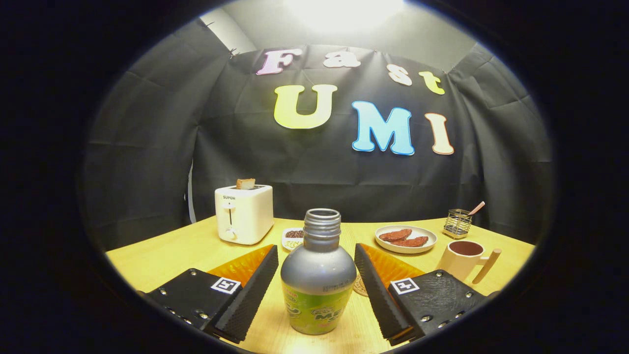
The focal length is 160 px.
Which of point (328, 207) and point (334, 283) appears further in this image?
point (328, 207)

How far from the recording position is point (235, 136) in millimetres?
678

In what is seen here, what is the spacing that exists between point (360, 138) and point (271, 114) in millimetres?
434

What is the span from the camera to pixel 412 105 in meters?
0.69

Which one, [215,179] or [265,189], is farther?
[215,179]

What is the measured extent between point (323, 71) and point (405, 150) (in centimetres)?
66.7

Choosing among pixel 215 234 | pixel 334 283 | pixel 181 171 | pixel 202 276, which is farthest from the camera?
pixel 181 171

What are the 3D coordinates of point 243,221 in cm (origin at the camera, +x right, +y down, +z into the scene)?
(-18.2, 10.3, 34.7)

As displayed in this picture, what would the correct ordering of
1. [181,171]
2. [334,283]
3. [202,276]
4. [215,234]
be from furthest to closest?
1. [181,171]
2. [215,234]
3. [334,283]
4. [202,276]

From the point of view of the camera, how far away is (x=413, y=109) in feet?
2.25

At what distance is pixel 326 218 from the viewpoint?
0.11 meters

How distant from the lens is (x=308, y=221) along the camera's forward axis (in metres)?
0.12

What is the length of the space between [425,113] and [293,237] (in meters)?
0.96

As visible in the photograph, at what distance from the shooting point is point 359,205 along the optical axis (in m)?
0.67

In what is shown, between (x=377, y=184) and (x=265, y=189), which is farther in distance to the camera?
(x=377, y=184)

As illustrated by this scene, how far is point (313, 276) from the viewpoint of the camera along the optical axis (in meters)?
0.10

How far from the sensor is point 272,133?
2.205 feet

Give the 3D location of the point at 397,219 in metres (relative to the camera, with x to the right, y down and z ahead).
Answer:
(0.370, 0.194, 0.677)

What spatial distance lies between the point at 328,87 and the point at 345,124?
25.8cm

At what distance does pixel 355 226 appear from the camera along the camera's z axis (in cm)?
53.6

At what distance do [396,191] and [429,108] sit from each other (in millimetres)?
627

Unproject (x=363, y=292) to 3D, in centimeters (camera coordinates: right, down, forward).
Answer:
(7.1, 19.7, 19.1)

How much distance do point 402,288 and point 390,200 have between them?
676mm
